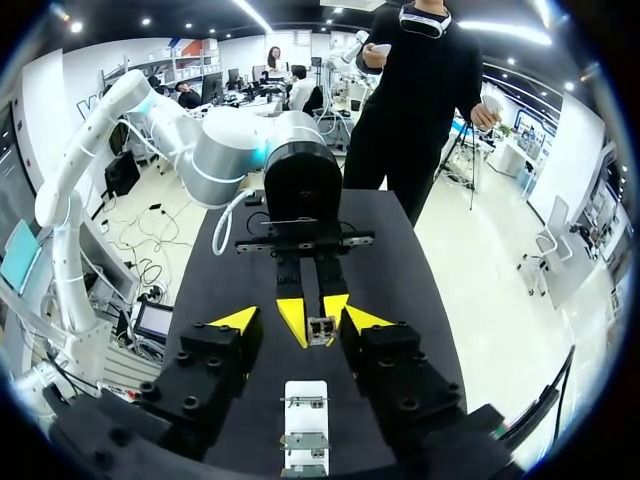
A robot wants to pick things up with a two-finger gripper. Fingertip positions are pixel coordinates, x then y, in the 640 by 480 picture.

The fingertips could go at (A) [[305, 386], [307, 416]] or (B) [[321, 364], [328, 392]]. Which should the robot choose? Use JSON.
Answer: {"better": "A", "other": "misses"}

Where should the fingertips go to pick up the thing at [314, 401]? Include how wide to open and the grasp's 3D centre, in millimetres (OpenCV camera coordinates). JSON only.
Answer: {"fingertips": [[304, 415], [307, 387]], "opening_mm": 55, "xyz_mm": [-4, 288, 279]}

